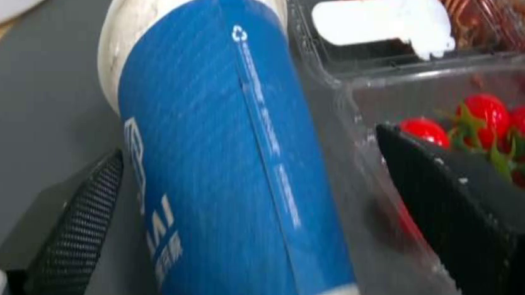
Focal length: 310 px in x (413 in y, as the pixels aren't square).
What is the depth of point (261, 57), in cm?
10.3
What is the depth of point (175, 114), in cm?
9.7
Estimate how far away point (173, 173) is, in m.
0.09
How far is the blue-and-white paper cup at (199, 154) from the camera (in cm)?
10.5
